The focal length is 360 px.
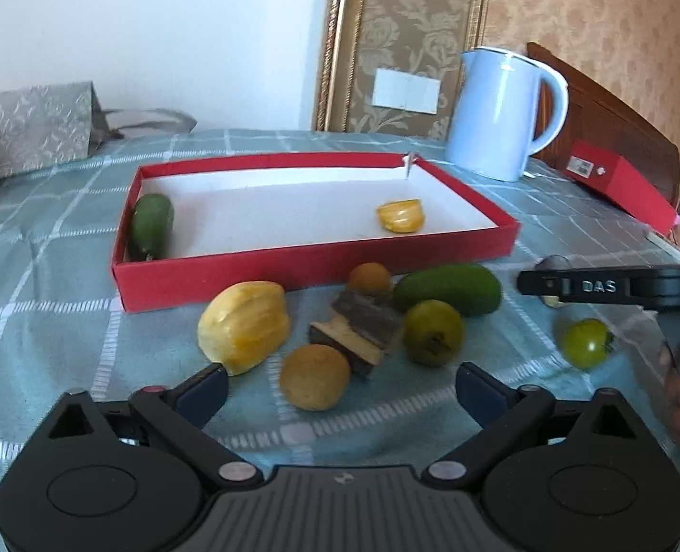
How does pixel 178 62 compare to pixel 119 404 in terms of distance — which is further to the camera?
pixel 178 62

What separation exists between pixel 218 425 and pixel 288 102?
30.95 inches

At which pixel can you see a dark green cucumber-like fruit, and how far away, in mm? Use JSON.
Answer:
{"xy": [152, 224], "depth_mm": 215}

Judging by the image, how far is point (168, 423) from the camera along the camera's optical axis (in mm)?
74

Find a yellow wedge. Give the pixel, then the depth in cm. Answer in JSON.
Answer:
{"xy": [401, 216], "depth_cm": 29.8}

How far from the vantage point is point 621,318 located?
250mm

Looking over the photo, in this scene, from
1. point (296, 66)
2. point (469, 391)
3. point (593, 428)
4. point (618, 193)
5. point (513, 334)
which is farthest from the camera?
point (296, 66)

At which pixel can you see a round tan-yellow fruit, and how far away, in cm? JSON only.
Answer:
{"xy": [315, 376], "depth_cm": 14.5}

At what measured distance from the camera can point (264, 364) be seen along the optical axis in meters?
0.174

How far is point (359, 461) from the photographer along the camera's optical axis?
133 mm

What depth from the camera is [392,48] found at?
0.682 m

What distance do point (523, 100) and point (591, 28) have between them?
37.06 inches

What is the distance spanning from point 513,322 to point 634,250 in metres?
0.397

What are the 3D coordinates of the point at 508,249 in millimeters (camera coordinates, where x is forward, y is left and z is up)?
(298, -152, 25)

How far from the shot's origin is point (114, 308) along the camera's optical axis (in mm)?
188

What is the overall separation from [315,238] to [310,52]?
2.047ft

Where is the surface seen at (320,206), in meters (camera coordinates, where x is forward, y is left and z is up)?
(0.336, 0.019, 0.066)

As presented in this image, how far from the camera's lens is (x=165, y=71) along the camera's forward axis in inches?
24.36

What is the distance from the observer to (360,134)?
0.691m

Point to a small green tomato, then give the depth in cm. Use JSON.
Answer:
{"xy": [586, 343], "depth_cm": 17.9}

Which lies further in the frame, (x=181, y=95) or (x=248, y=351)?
(x=181, y=95)
